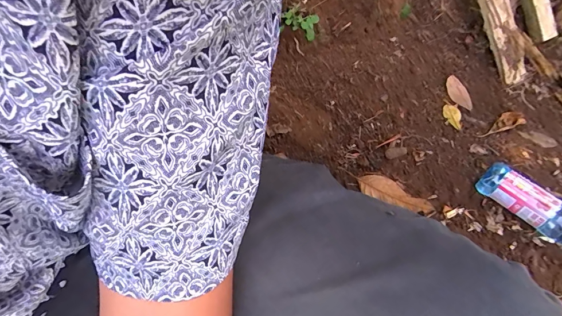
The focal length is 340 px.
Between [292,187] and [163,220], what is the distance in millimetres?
118

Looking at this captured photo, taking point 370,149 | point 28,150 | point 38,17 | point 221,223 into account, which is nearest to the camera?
point 38,17

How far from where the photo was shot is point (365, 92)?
2.554ft

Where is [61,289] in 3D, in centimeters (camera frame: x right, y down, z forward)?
(-15.4, 9.3, 23.7)

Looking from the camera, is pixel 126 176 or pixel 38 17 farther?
pixel 126 176

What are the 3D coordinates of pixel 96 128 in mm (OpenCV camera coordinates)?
(-82, -13, 151)

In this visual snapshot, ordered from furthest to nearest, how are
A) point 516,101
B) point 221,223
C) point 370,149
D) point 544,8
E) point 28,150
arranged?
point 544,8 > point 516,101 > point 370,149 > point 221,223 > point 28,150

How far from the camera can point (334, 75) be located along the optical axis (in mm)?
791

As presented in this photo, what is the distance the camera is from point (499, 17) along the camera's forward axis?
94.8 cm

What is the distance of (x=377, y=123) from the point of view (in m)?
0.72

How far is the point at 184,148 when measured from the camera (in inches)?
6.24

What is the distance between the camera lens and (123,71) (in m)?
0.13

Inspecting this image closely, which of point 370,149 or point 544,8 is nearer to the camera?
point 370,149

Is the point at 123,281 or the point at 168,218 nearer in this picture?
the point at 168,218

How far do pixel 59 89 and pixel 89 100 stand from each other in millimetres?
13

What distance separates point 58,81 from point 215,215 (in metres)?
0.10

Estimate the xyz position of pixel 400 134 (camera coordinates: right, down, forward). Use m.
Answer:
(0.256, -0.049, 0.718)

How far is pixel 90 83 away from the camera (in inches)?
5.42

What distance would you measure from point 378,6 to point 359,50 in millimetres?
138

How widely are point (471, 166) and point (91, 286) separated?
702mm

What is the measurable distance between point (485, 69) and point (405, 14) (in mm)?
279

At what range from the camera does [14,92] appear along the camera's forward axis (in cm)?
13.4

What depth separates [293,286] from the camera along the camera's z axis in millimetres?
229
